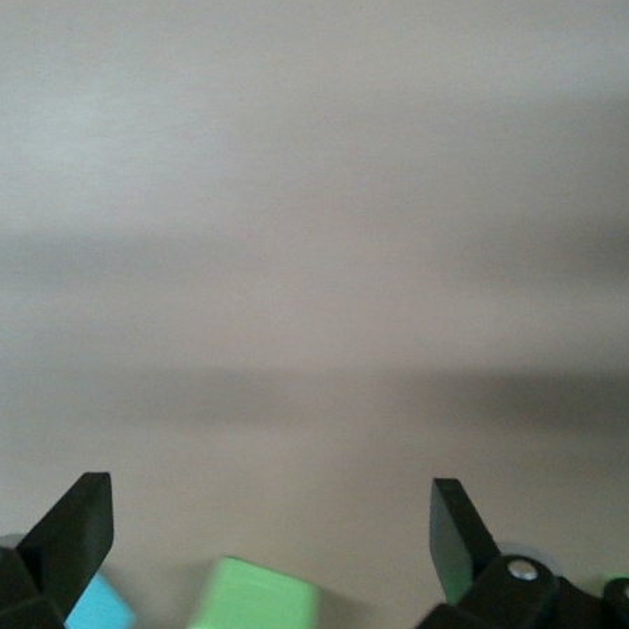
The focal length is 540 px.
Q: Panning a tight window horizontally from the light blue block at pixel (x=102, y=610) toward the green block at pixel (x=253, y=600): is that a pan to the left or right?
A: right
B: left
A: A
Q: Seen from the camera, does reaching the light blue block at pixel (x=102, y=610) from its left put the hand between the green block at pixel (x=253, y=600) and the light blue block at pixel (x=102, y=610)?
A: no
B: yes
A: A
